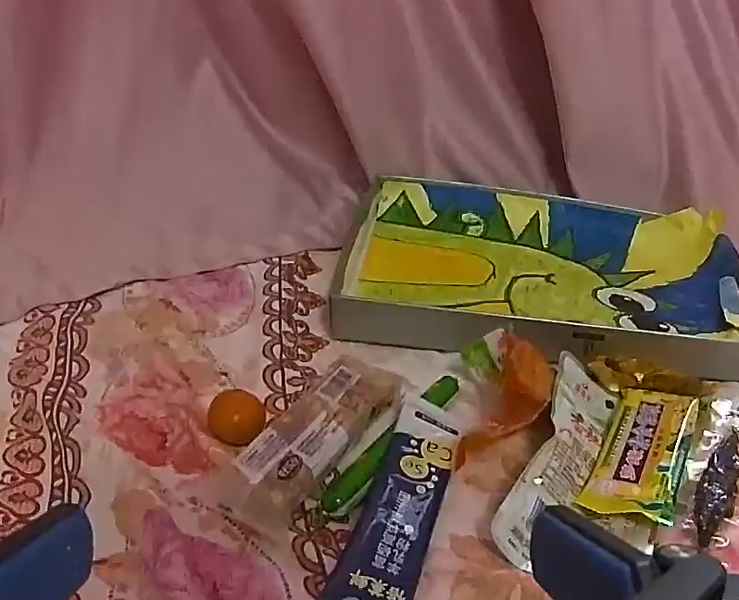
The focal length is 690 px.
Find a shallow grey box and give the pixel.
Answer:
(547, 340)

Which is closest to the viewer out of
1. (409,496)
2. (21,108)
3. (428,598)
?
(428,598)

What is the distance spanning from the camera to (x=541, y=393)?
38.5 centimetres

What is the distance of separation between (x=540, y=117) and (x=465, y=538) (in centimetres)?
49.0

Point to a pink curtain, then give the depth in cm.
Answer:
(214, 26), 62.7 cm

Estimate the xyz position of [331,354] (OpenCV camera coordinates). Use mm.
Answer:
(-26, 37, 473)

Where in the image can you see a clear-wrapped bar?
(317, 437)

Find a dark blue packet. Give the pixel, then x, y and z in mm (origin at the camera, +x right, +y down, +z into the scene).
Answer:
(390,535), at (11, 114, 319)

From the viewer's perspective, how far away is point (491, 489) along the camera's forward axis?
0.368 meters

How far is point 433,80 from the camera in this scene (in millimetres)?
666

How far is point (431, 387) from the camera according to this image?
1.406ft

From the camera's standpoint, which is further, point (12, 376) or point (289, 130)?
point (289, 130)

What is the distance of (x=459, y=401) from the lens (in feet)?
1.426

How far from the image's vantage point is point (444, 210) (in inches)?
26.45

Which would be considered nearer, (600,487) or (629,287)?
(600,487)

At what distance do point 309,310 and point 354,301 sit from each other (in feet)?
0.170

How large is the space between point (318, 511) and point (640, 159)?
0.521 m

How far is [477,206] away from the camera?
2.202 feet

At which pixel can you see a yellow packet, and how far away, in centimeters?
(635, 453), 36.6 centimeters

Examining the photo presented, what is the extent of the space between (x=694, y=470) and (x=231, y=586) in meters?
0.262

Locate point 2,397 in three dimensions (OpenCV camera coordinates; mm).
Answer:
(-234, 60, 391)

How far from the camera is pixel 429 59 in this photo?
0.655m

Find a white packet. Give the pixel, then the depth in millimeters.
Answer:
(547,470), 352 millimeters
